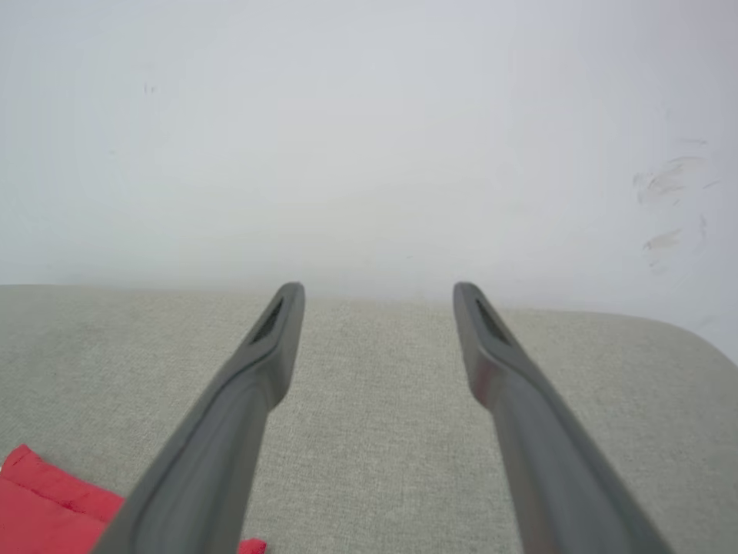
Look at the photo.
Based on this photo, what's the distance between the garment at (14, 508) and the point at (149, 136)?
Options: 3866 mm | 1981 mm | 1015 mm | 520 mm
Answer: 520 mm
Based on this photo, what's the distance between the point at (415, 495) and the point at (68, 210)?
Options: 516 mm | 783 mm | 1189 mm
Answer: 783 mm
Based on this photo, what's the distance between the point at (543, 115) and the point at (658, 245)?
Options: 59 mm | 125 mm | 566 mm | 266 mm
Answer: 266 mm
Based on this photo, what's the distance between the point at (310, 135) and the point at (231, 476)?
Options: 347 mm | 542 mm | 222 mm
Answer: 542 mm
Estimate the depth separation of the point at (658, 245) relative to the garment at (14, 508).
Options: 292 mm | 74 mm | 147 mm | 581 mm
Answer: 292 mm
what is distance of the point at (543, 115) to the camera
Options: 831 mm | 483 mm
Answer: 483 mm
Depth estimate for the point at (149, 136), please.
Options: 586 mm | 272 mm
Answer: 586 mm
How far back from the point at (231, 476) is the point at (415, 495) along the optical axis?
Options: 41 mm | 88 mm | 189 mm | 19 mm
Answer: 189 mm
